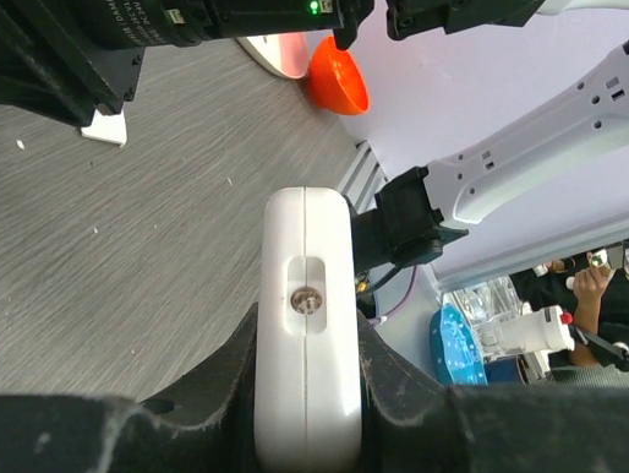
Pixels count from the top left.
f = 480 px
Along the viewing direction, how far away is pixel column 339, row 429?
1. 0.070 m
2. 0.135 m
1
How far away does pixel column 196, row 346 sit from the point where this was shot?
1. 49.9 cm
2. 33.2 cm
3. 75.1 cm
2
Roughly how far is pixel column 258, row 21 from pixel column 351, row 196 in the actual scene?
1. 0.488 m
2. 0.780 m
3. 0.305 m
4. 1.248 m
1
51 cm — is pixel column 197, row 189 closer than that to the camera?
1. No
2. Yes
2
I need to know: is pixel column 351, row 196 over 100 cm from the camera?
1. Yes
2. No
2
